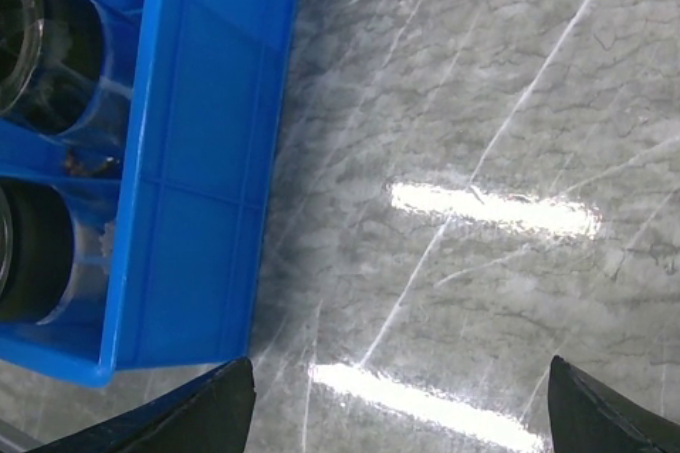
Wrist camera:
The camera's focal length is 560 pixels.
In the left-right direction, the black cap located at (13,237) is displaced from the claw by 152 millimeters left.
The black cap located at (13,237) lies ahead of the gripper tips, along the gripper axis, by 75 millimeters.
